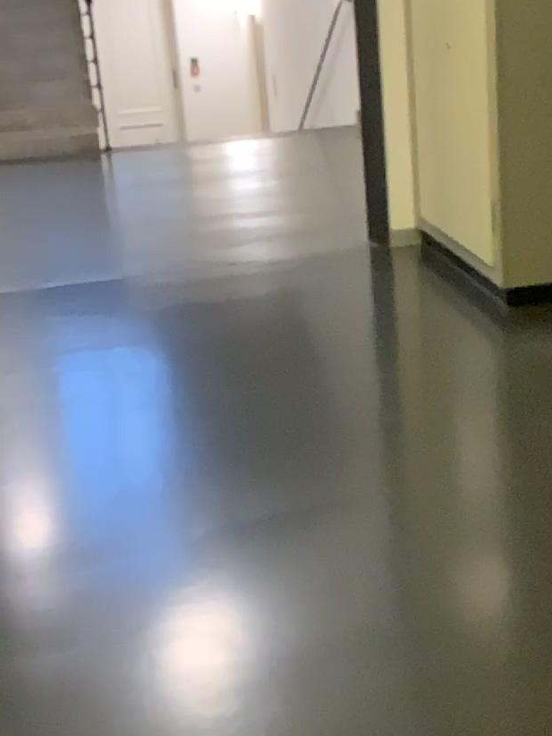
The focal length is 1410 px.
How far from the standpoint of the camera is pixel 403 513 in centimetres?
360

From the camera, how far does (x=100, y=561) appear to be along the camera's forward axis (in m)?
3.48

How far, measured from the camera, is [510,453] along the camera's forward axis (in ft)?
12.9

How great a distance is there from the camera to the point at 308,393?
15.0ft

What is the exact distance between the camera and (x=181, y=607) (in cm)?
320

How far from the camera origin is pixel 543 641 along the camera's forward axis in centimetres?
292
